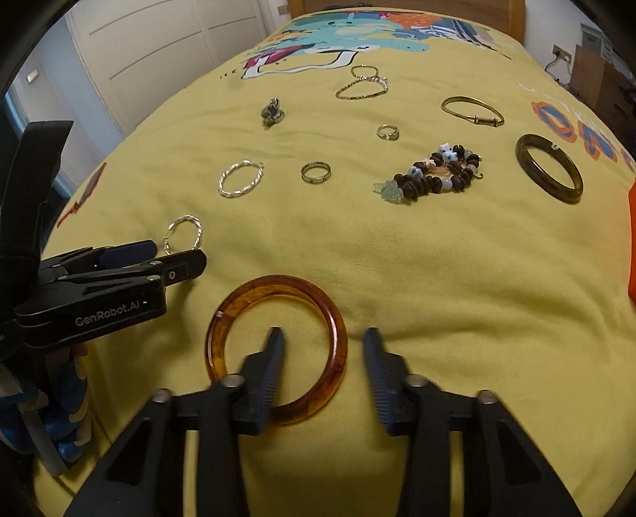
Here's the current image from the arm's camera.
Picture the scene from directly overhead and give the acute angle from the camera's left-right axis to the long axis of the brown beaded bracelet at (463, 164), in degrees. 29°.
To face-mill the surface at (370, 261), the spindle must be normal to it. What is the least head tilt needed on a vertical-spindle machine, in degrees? 0°.
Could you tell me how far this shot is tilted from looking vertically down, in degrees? 32°.
